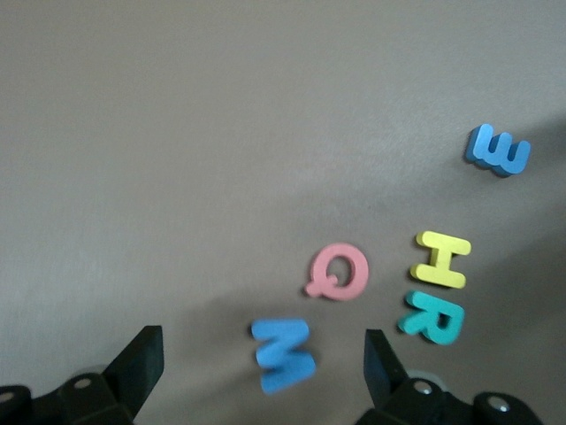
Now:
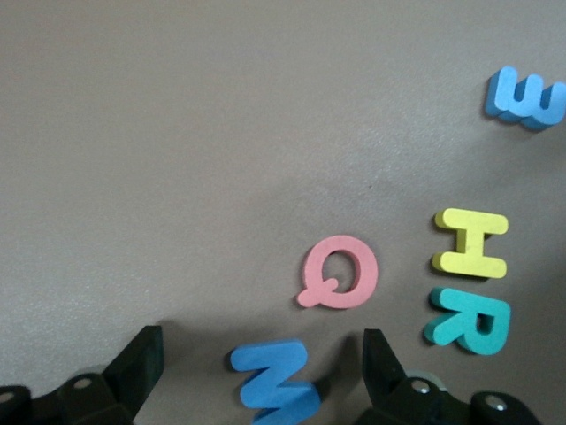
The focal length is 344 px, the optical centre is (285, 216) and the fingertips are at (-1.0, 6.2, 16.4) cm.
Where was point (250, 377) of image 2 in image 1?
[264, 345]
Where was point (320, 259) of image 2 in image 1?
[326, 261]
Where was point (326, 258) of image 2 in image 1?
[330, 261]
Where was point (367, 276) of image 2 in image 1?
[360, 277]
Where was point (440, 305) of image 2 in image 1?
[412, 304]
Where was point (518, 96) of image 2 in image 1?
[492, 148]
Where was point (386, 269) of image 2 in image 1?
[375, 273]
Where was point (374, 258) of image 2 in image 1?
[367, 264]
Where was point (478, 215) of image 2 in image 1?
[449, 239]
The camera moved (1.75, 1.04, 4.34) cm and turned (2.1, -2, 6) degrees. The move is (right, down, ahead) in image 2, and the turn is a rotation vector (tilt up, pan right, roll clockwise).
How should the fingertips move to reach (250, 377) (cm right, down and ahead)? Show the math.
Same point in image 1: (264, 345)
Lens distortion: small
Without the rotation = (264, 345) rotated by (-2.1, 2, -6) degrees = (290, 360)
Disparity in x = 290 - 250 = 40 px
Pixels from centre = 290 - 285 = 5 px
Depth = (focal length * move right - pixels from centre * move ahead) / disparity = (344 * 1.75 - 5 * 4.34) / 40 = (602 - 21.7) / 40 = 580.3 / 40 = 14.5 cm
Right of the camera = (x - centre x) * depth / focal length = (250 - 285) * 14.5 / 344 = -1.5 cm
Down from the camera = (y - centre y) * depth / focal length = (377 - 216) * 14.5 / 344 = 6.8 cm
Offset = (right, down, depth) - fingertips = (-1.5, 6.8, 14.5) - (-1.0, 6.2, 16.4) = (-0.5, 0.6, -1.9) cm
Is that point where the fingertips would close? yes
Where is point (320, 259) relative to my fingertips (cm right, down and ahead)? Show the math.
Same point in image 1: (326, 261)
Lens distortion: small
Without the rotation = (326, 261) rotated by (-2.1, 2, -6) degrees = (344, 269)
Disparity in x = 344 - 320 = 24 px
Pixels from centre = 344 - 285 = 59 px
Depth = (focal length * move right - pixels from centre * move ahead) / disparity = (344 * 1.75 - 59 * 4.34) / 24 = (602 - 256.06) / 24 = 345.94 / 24 = 14.4 cm
Right of the camera = (x - centre x) * depth / focal length = (320 - 285) * 14.4 / 344 = 1.5 cm
Down from the camera = (y - centre y) * depth / focal length = (259 - 216) * 14.4 / 344 = 1.8 cm
Offset = (right, down, depth) - fingertips = (1.5, 1.8, 14.4) - (-1.0, 6.2, 16.4) = (2.5, -4.4, -2.0) cm
Is that point where the fingertips would close? no
